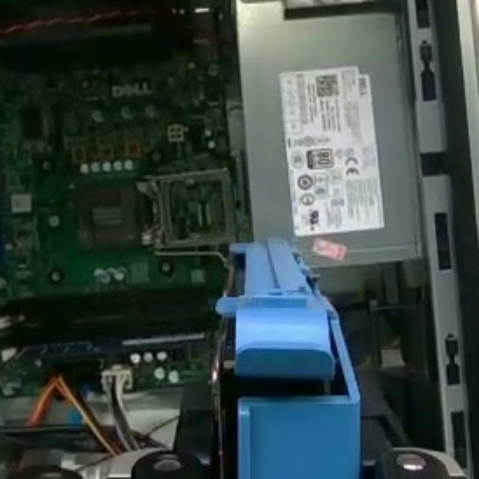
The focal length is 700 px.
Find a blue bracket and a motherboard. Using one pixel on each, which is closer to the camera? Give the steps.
Blue bracket: pixel (296, 439), depth ≈ 12.0 cm
Motherboard: pixel (63, 205), depth ≈ 46.8 cm
Comparison: 12.0 < 46.8
Answer: blue bracket
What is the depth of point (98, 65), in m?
0.466
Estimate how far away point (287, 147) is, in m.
0.329
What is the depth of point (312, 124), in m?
0.329
